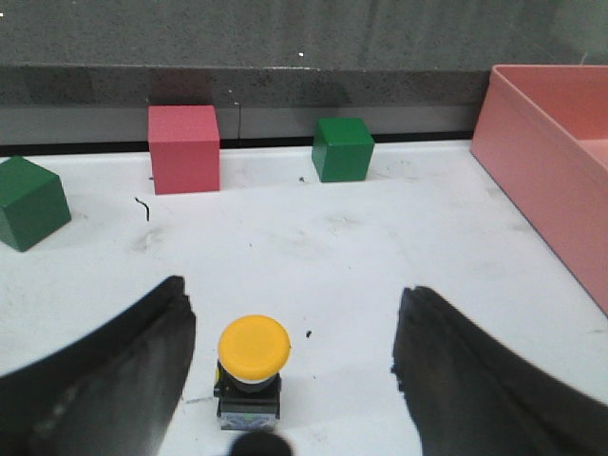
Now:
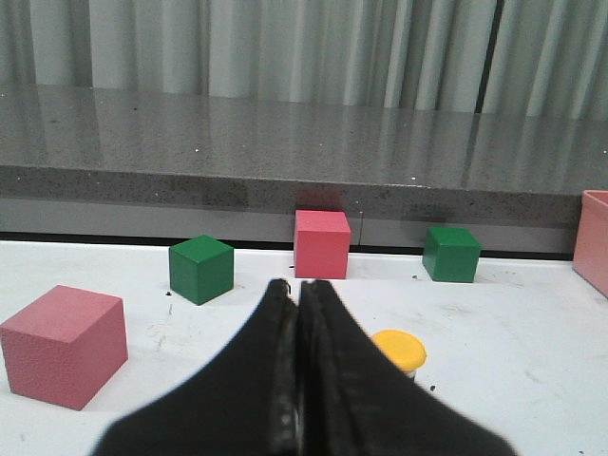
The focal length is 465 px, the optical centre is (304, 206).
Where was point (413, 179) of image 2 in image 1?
[301, 55]
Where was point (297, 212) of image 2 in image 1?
[151, 109]
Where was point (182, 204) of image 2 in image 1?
out of view
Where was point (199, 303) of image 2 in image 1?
[22, 249]
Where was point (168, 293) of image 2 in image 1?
out of view
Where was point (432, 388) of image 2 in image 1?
[308, 333]
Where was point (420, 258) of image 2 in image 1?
[309, 151]
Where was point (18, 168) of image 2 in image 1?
out of view
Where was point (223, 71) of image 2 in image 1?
out of view
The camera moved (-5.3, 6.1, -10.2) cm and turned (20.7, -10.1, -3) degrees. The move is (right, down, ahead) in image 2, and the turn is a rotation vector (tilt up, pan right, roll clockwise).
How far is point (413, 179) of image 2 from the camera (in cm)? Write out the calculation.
Match in image 1: (301, 55)
Lens distortion: small
Without the rotation = (301, 55) rotated by (-20.7, 10.1, 3) degrees = (386, 230)
Parallax in y = 230 − 179 = 51 px
Pixels from centre = 230 − 206 = 24 px
Depth = (focal length × move down − pixels from centre × move ahead) / parallax = (465 × 6.1 − 24 × (-10.2)) / 51 = (2836.5 − (-244.8)) / 51 = 3081.3 / 51 = 60.4 cm
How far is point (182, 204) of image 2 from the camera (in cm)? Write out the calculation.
Match in image 1: out of view, so can't triangulate
Depth by eye ≈ 57.1 cm
